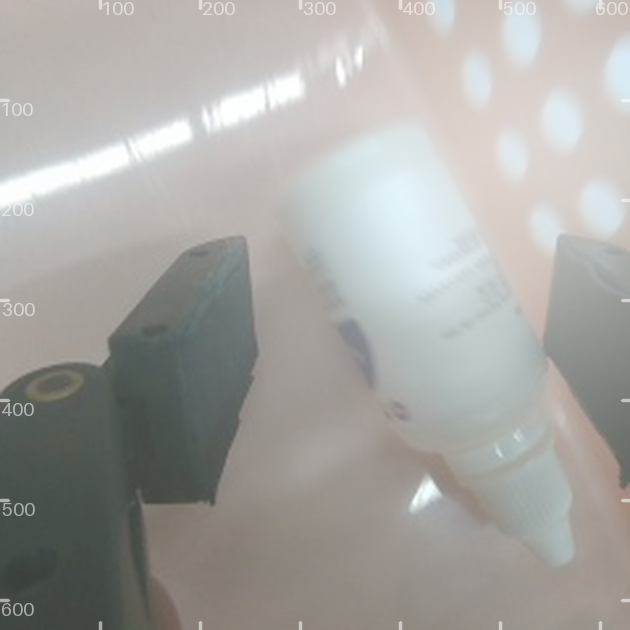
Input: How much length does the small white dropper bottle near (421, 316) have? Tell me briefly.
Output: close to 3.2 inches
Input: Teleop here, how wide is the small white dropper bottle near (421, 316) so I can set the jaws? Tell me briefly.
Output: Close to 1.1 inches.
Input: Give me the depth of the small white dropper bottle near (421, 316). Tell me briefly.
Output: Depth: 3.7 inches.
